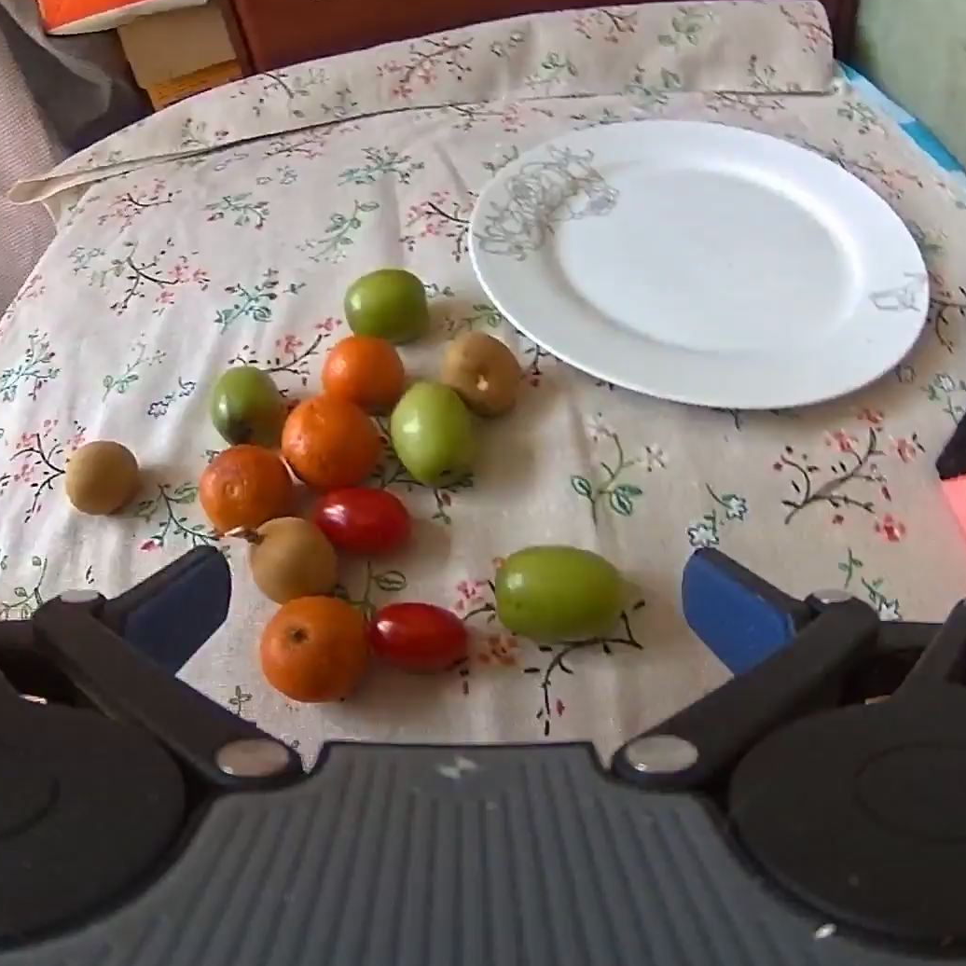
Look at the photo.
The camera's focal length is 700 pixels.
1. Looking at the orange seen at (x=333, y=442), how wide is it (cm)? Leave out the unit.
3.3
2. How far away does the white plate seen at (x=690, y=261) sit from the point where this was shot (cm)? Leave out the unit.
28.2
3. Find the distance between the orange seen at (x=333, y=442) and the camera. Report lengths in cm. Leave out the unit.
22.0
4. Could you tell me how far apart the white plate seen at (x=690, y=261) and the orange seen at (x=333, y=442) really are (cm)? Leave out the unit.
16.9
